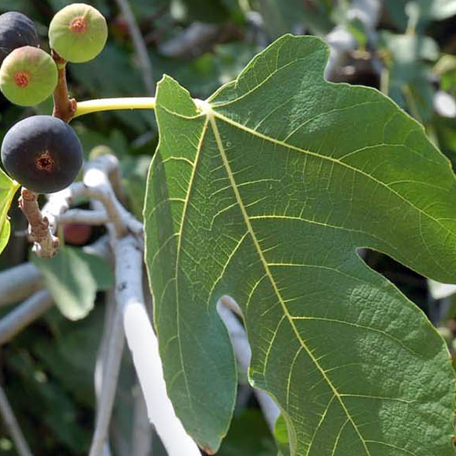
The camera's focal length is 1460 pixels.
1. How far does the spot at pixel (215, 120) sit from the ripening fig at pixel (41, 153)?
They're about 7.6 cm apart.
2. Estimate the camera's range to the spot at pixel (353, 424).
Depth: 58.5 cm.
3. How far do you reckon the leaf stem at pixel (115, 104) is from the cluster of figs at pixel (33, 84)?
It comes to 4.0 cm.
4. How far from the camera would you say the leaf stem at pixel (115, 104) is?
60.8 cm, roughly.
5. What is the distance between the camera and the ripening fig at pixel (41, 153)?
It's roughly 58.7 cm from the lens.
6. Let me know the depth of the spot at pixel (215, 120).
The depth is 60.7 cm.
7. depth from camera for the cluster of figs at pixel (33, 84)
About 58.9 cm.
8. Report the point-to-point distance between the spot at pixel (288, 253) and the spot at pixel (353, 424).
roughly 7.4 cm
